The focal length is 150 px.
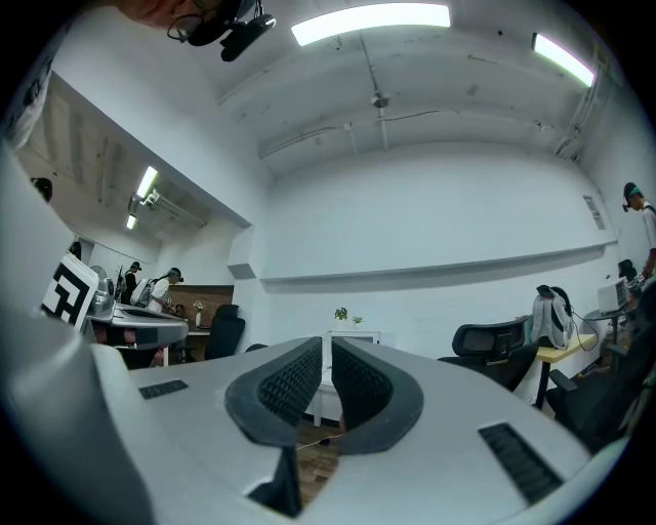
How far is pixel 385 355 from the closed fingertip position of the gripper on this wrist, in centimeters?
5.1

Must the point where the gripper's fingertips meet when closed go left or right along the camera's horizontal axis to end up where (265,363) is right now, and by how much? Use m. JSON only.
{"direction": "left", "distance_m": 0.023}

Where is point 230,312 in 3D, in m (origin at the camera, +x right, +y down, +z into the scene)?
(-1.078, 0.577, 1.526)

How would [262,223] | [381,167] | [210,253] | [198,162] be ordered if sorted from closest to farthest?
[198,162]
[381,167]
[262,223]
[210,253]

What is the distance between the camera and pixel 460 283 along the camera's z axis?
1108 mm

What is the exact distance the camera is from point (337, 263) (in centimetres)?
141.9

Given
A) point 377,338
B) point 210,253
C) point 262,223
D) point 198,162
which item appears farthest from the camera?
point 210,253

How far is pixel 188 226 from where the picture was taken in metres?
3.279

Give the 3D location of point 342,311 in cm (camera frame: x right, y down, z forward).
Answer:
(12.4, 37.2, 110.5)

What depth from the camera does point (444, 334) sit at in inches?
40.96

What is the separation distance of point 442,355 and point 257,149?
10.759 feet

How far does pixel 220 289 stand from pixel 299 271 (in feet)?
5.025

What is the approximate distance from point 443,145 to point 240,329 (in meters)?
3.295

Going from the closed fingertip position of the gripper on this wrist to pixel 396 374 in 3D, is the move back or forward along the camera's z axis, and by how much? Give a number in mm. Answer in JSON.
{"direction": "back", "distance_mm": 50}

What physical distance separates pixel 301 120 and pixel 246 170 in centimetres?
98.4

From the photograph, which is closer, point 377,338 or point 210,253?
point 377,338

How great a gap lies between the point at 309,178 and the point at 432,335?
2282 mm

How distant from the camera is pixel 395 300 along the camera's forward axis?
1282 millimetres

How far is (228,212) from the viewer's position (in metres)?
1.622

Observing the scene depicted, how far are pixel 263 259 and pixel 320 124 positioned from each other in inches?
73.43

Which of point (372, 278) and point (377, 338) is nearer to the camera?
point (377, 338)

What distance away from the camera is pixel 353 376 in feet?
0.248

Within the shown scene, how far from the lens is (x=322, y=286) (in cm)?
157.1

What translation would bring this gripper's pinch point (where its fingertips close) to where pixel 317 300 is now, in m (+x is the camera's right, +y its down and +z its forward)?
(-0.083, 0.356, 1.434)

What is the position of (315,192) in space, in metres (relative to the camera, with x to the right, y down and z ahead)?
(-0.137, -0.865, 1.845)

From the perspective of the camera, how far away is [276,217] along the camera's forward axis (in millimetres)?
1939
